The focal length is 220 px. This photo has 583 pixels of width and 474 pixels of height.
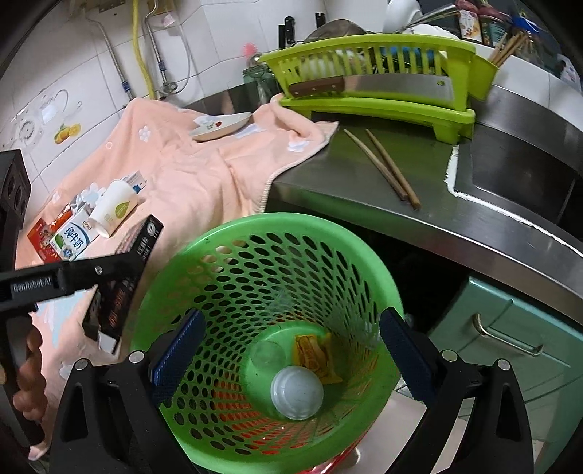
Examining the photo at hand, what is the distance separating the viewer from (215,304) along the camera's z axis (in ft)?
1.004

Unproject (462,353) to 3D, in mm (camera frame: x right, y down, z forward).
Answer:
(256, 157, 232)

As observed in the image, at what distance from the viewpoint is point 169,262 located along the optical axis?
251 mm

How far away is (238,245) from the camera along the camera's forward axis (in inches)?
11.31

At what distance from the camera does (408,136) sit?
30.6 centimetres

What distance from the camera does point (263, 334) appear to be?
0.378 meters

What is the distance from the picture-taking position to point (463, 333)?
0.691 ft

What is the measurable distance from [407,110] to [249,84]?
53.0 centimetres

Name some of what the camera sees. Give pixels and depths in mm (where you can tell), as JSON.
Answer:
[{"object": "steel counter", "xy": [364, 175], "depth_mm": 240}, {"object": "clear cup", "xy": [267, 352]}, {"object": "yellow wrapper", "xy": [313, 356]}, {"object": "lime dish rack", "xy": [382, 106], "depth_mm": 282}, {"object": "green perforated basket", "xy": [328, 263], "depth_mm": 260}]

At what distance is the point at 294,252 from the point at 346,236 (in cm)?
8.6

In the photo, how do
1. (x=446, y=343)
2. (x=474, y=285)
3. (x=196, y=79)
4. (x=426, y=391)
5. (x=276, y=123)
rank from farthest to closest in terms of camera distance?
1. (x=196, y=79)
2. (x=276, y=123)
3. (x=446, y=343)
4. (x=474, y=285)
5. (x=426, y=391)

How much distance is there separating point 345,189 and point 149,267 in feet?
0.825

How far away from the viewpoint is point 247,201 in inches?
11.84

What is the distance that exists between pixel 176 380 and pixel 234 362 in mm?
299

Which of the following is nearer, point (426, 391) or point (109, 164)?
point (426, 391)

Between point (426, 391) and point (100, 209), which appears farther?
point (100, 209)

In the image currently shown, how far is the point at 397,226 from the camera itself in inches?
7.62

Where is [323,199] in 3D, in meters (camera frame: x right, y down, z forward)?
(0.035, -0.053, 0.239)
